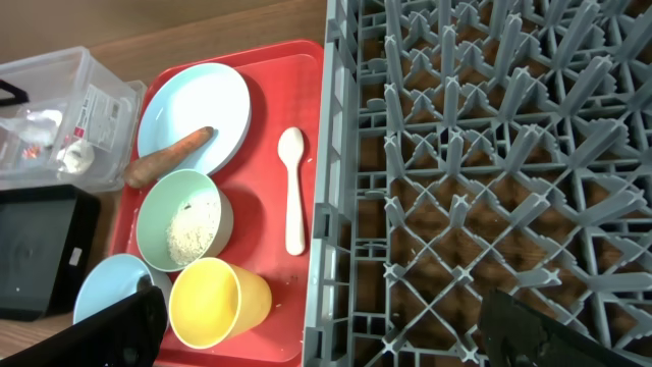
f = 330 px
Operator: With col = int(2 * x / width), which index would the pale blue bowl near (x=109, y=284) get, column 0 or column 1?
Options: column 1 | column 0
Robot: column 0
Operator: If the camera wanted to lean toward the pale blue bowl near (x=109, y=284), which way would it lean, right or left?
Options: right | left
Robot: left
